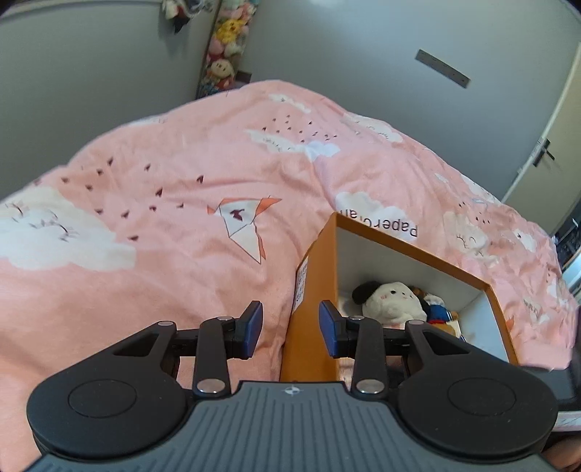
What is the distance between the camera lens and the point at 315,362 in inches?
7.34

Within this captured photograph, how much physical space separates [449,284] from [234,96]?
30.06 inches

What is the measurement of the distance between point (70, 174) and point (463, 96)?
215.4 centimetres

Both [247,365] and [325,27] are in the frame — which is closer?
[247,365]

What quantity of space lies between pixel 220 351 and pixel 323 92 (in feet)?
6.64

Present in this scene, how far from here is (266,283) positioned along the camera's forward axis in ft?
0.97

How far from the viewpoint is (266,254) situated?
0.32 metres

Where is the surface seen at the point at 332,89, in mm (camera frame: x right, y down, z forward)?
(299, -1093, 1711)

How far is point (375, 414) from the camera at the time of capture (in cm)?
4.9

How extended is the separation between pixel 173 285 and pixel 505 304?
1.809 ft

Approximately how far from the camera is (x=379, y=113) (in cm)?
172.4

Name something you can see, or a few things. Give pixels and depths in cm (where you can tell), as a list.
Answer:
- white plush (392,301): 30.8 cm
- door (545,156)
- pink bedspread (163,236): 28.2 cm

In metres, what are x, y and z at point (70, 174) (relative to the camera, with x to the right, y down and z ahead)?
(-0.312, -0.095, 0.279)

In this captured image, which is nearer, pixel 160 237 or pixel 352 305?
pixel 160 237

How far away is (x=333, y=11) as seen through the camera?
135.2 cm

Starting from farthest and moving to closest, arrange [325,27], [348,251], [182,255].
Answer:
[325,27], [348,251], [182,255]

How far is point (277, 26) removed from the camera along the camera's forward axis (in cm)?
150.2

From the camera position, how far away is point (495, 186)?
170.0 centimetres
